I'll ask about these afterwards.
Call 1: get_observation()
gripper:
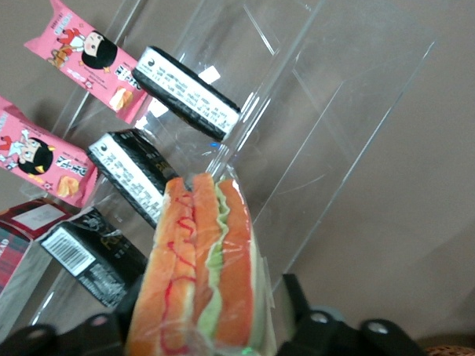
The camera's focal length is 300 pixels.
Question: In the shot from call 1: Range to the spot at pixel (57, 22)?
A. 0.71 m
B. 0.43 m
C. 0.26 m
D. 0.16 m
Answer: C

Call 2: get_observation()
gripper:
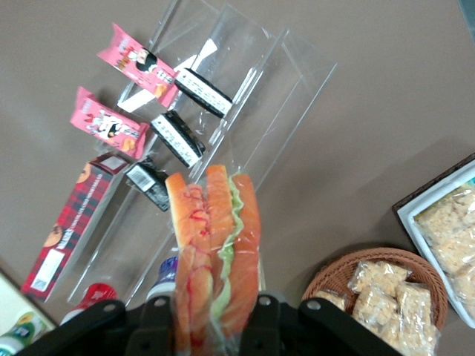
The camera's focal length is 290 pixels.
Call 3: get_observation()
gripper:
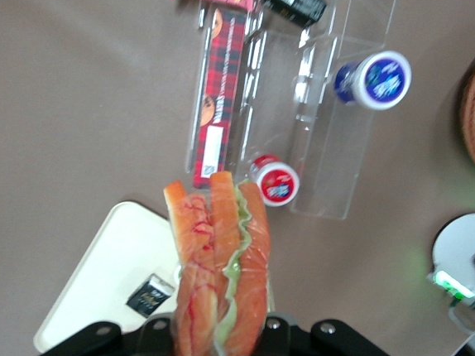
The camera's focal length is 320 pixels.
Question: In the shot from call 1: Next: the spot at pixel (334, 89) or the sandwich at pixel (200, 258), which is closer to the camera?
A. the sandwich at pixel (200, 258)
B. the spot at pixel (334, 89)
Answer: A

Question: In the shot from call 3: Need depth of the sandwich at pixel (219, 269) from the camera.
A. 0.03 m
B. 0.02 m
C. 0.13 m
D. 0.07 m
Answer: C

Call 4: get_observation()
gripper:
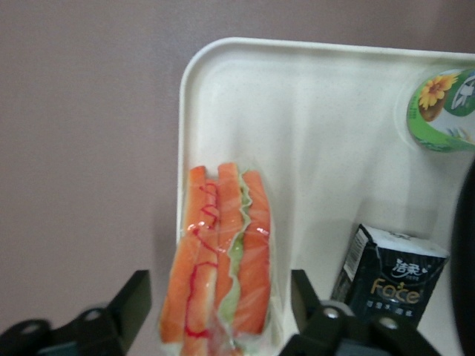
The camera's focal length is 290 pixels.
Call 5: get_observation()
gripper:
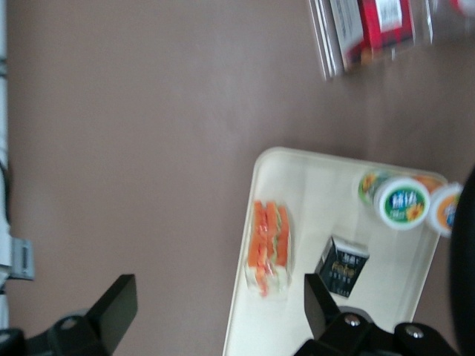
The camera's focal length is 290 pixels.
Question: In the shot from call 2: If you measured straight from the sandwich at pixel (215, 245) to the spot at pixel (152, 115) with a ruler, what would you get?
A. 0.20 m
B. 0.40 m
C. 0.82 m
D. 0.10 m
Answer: B

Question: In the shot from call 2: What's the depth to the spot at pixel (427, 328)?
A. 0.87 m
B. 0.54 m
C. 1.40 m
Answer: B

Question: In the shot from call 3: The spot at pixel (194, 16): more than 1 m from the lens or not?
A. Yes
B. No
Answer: B

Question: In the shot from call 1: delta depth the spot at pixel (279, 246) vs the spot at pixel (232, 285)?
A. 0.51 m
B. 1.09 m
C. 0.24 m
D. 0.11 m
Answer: C

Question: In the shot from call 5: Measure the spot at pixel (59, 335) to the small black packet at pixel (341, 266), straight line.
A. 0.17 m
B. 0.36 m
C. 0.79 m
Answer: B

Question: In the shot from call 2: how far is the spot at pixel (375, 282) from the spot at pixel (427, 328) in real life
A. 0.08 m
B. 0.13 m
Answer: B

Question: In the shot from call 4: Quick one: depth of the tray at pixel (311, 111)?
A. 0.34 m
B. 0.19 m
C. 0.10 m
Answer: B

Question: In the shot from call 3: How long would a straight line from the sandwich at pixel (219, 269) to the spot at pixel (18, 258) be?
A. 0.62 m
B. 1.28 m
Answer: A

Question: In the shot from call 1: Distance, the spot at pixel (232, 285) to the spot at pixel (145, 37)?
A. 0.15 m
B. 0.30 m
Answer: B

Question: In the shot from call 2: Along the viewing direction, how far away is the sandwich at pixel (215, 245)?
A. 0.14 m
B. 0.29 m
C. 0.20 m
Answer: A

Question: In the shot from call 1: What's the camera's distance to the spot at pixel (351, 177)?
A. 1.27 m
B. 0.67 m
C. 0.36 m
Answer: C

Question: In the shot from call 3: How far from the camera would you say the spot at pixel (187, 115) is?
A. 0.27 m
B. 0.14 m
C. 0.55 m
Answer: C

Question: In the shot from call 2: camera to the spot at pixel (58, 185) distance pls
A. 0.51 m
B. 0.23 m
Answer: A

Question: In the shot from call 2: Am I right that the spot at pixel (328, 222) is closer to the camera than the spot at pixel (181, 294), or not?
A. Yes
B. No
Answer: B

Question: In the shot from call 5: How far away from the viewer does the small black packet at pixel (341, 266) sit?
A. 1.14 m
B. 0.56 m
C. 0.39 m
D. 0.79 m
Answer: C

